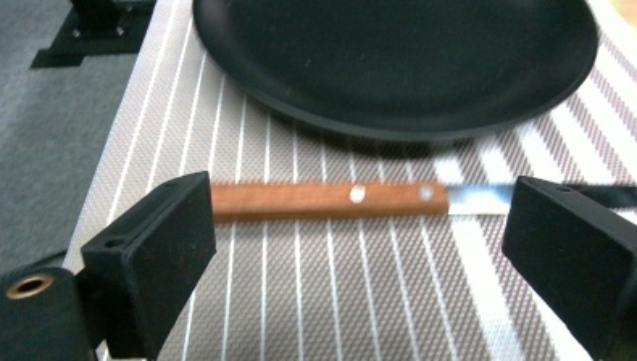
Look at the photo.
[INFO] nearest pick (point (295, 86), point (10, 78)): point (295, 86)
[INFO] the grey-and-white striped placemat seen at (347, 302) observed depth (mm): 125
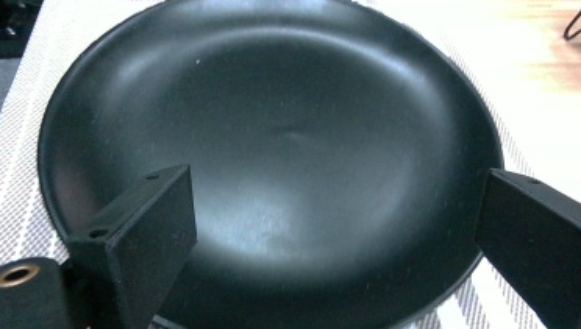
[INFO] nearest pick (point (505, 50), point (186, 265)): point (186, 265)
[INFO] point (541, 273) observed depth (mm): 72
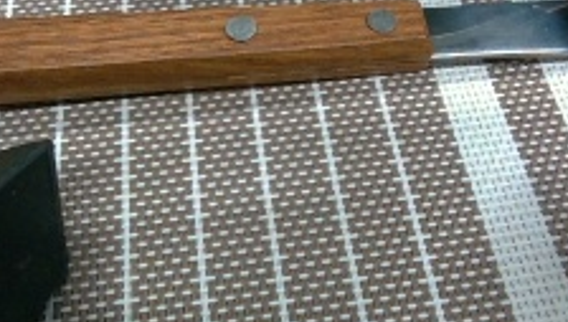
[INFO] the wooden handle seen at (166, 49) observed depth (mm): 102
